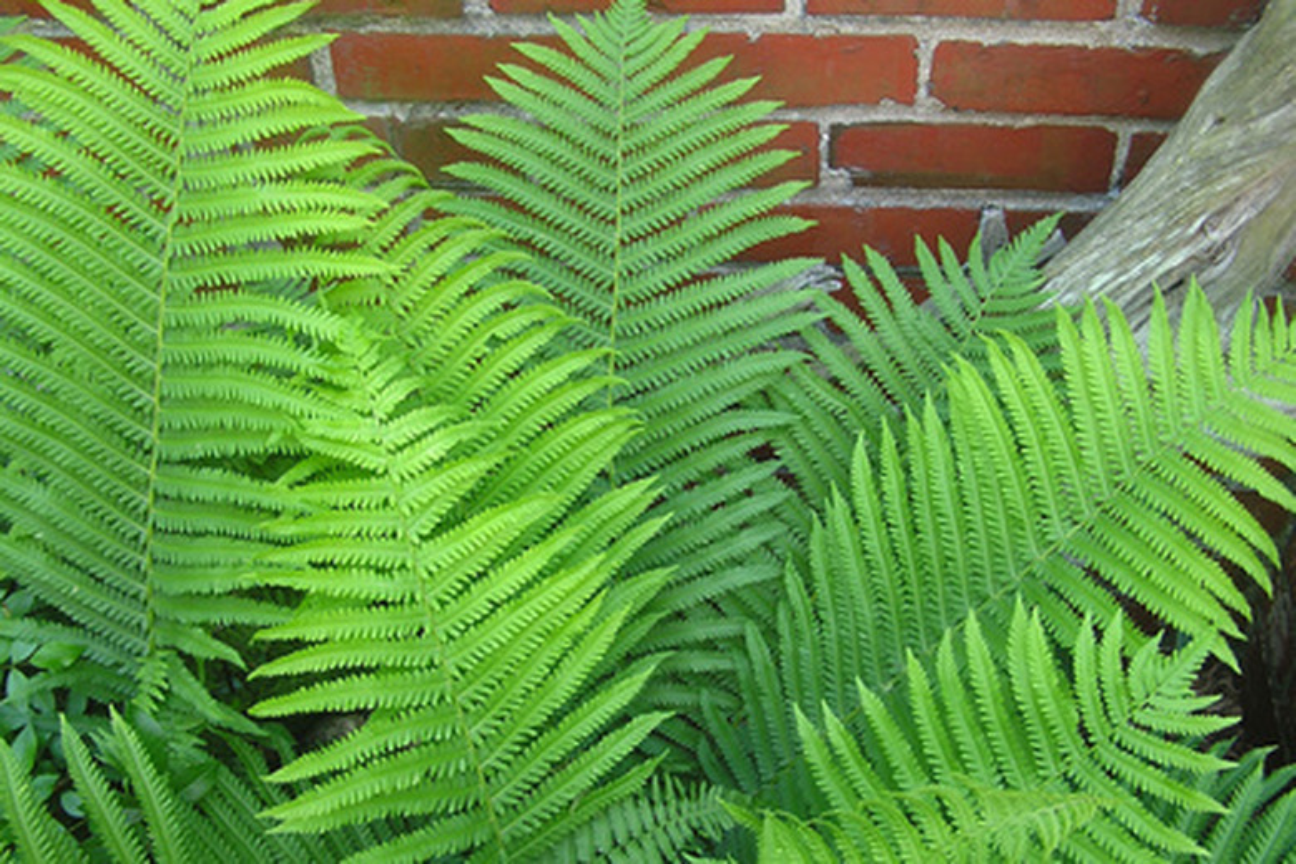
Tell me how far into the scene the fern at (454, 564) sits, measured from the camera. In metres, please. The z-distance from the camera to the fern at (454, 564) is 0.94 metres.
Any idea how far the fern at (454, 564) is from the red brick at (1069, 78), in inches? The vector from the fern at (454, 564) to the red brick at (1069, 78) has a length of 24 inches.
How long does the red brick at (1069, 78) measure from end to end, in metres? Judging from the image, the red brick at (1069, 78) is about 0.19 metres long.
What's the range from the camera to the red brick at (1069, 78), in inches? In camera coordinates, the red brick at (1069, 78) has a depth of 49 inches.
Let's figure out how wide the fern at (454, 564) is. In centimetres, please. The real-world width of the fern at (454, 564) is close to 22 centimetres.
